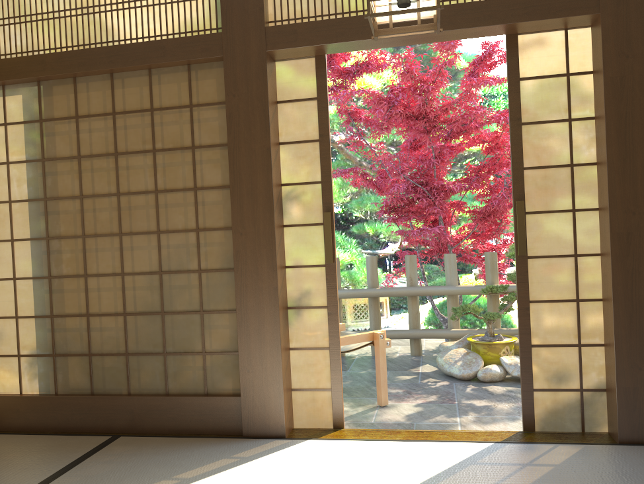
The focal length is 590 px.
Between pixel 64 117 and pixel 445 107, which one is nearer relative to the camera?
pixel 64 117

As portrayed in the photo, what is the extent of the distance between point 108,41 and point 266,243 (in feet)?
5.35

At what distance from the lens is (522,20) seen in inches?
122

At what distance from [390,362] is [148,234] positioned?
2.98 m

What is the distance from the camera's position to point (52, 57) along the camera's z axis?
362 cm

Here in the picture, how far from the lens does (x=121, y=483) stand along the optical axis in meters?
2.83

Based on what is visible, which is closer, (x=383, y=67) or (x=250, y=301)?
(x=250, y=301)

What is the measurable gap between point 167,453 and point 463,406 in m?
2.08

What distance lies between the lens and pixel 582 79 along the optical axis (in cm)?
324

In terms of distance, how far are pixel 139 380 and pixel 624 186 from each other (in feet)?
9.83

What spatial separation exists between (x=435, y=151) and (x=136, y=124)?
3477 mm

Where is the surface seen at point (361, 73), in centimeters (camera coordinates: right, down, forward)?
(45, -192, 672)

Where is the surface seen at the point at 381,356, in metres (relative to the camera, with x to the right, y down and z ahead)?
(0.43, 0.83, 4.25)

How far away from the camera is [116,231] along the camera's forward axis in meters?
3.66

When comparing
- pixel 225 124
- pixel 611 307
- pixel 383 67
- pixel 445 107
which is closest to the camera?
pixel 611 307

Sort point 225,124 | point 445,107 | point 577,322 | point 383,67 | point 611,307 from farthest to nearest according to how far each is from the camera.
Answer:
1. point 383,67
2. point 445,107
3. point 225,124
4. point 577,322
5. point 611,307

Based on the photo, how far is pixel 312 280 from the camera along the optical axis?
3.54 m

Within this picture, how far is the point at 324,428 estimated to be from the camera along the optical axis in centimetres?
352

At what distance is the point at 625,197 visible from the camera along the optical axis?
9.90ft

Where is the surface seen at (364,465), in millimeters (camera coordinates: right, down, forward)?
(211, 1109, 2901)

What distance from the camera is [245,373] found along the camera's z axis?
3.42 m

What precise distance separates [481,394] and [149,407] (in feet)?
7.93

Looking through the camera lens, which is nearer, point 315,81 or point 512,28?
point 512,28
